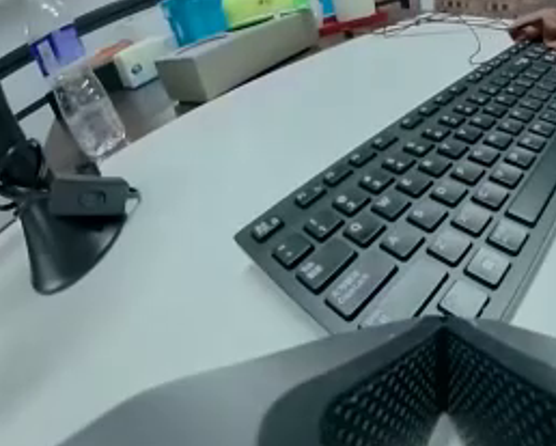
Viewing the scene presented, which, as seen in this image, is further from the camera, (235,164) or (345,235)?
(235,164)

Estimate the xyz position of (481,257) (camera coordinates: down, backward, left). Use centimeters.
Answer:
(1.7, -11.4, -7.8)

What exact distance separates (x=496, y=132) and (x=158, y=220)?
246mm

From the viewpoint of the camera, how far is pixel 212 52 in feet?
1.366

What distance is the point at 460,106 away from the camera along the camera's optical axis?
191mm

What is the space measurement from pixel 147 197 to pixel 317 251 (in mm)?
199

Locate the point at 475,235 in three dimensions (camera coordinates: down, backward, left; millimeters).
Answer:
(8, -122, -81)

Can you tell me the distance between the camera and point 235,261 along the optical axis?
19.9 centimetres

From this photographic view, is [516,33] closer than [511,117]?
No

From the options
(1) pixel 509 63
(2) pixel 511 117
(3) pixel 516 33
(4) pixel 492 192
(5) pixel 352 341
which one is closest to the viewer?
(5) pixel 352 341

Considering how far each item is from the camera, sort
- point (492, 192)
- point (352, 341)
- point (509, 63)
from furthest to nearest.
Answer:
point (509, 63)
point (492, 192)
point (352, 341)

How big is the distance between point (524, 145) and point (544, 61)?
15.8cm

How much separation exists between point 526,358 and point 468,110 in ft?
0.583

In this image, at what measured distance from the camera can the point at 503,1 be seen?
1.326 m

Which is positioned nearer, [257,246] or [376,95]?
[257,246]

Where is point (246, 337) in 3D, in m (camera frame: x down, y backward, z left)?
(0.052, -0.160, 0.016)

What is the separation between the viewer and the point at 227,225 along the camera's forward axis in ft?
0.743

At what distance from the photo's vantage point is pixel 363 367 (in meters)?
0.081

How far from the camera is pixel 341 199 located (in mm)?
167

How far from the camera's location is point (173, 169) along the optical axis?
12.62 inches

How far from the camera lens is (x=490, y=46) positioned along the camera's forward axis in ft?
1.013

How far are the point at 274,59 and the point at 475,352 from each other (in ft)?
1.627

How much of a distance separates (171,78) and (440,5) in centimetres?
215.5
